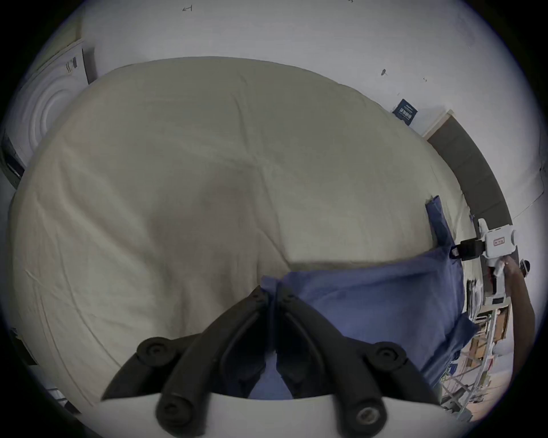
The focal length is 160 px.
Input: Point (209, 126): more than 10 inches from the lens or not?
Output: no
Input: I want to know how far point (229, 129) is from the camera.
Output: 194 millimeters
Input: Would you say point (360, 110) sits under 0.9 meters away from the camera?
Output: yes
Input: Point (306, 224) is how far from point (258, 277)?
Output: 72 millimeters
